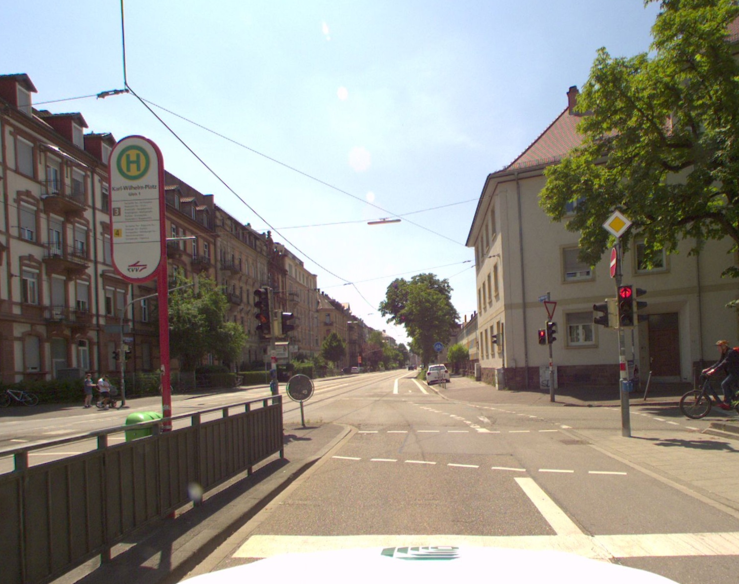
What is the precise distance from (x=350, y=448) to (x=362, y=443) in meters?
0.51

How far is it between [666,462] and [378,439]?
533 centimetres

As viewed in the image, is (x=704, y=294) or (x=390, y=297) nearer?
(x=704, y=294)

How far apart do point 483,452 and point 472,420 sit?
4.53 metres

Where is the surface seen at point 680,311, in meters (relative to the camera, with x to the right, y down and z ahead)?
(13.41, 0.79, 19.51)

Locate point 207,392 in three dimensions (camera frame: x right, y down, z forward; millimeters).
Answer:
(-11938, 7492, 36504)

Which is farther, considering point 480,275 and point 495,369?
point 480,275

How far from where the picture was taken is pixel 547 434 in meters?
9.77

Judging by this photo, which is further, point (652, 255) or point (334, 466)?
point (652, 255)

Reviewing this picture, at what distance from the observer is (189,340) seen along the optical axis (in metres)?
36.8

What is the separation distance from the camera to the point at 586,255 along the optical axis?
1583 centimetres

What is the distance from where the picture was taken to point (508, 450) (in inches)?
322

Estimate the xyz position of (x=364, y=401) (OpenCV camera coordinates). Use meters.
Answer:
(-0.15, 4.71, 20.53)

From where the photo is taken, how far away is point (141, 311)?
4009 cm

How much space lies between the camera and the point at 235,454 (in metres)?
5.90

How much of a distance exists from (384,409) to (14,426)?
478 inches

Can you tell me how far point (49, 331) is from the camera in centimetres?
2979

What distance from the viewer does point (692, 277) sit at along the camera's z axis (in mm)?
18993

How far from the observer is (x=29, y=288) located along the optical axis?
30.0m

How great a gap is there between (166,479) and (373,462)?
3680 millimetres

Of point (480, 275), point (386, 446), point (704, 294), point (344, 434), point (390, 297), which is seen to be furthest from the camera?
point (390, 297)

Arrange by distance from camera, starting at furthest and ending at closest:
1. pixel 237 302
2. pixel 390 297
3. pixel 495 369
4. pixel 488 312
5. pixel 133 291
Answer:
1. pixel 390 297
2. pixel 237 302
3. pixel 133 291
4. pixel 488 312
5. pixel 495 369

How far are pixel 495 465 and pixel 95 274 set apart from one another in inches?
1359
